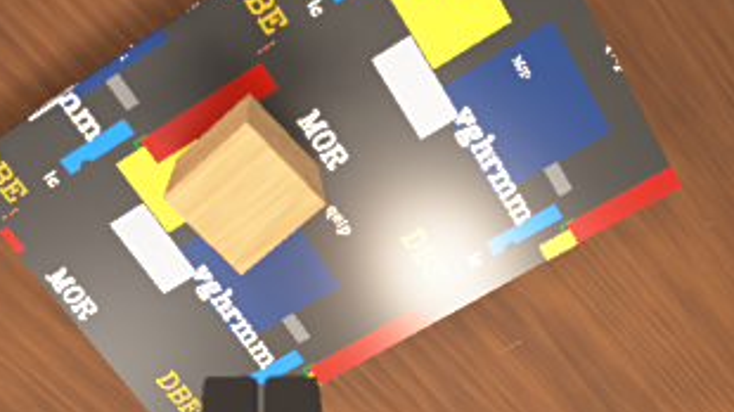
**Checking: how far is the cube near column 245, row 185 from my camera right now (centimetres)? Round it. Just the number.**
20

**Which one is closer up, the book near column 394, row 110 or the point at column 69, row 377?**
book near column 394, row 110

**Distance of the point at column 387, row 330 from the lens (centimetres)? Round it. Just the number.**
27

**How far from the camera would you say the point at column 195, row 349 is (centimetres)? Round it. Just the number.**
26

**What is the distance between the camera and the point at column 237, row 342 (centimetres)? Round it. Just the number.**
26

